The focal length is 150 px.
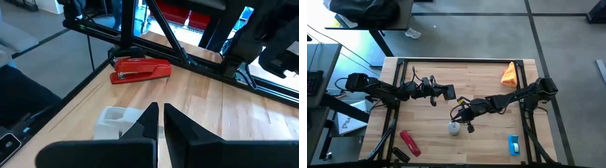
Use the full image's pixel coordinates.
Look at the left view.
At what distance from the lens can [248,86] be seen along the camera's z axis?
0.480m

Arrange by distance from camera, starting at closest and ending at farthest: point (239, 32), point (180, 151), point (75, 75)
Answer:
point (180, 151), point (239, 32), point (75, 75)

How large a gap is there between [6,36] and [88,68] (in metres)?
1.160

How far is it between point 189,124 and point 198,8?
2.749ft

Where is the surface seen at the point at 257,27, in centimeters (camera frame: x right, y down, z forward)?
(24.8, -13.0, 34.0)

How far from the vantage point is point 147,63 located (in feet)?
1.433

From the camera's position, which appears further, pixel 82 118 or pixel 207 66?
pixel 207 66

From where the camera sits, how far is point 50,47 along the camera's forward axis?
180.2cm

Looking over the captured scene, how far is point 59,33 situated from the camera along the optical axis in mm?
2030

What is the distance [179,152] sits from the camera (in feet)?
0.225

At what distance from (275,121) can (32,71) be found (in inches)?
74.25

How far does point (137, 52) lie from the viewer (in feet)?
1.634

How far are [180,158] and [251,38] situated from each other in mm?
419

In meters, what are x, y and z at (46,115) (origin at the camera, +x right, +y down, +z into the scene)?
(-0.224, 0.067, 0.325)

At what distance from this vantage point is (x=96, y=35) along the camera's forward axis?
589 millimetres

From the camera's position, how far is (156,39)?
65.0 centimetres

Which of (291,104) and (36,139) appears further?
(291,104)
